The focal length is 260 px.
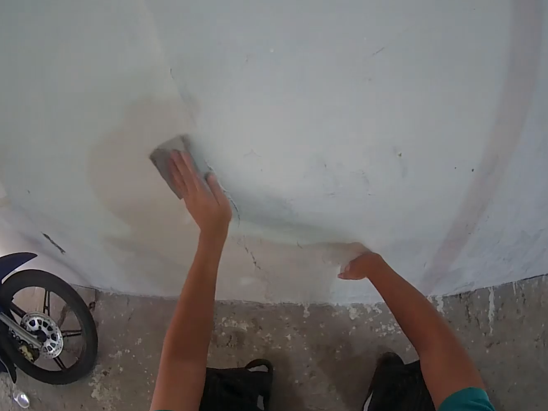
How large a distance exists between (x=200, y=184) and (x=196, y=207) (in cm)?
4.3

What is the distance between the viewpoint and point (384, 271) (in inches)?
18.03

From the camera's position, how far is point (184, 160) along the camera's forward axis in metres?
0.406

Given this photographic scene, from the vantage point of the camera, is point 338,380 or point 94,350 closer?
point 338,380

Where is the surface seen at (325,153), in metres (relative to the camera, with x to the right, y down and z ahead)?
(0.080, -0.082, 0.389)

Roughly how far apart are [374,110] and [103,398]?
1283 millimetres

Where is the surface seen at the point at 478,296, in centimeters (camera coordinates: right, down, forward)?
(78.9, 33.5, 69.7)

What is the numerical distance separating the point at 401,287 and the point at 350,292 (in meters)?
0.443

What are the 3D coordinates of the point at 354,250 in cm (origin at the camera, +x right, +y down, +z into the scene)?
(19.3, 10.6, 58.3)

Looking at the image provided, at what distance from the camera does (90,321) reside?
0.778 m

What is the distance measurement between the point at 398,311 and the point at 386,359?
44.5 cm

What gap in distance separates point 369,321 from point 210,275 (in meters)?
0.630

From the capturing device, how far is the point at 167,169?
0.418 m

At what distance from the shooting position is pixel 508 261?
0.552 meters

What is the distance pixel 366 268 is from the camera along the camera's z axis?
50.4 centimetres

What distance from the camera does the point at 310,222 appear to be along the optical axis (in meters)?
0.514

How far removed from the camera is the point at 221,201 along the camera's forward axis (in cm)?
43.8

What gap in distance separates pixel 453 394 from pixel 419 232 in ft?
1.288

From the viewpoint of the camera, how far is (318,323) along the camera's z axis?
788 mm
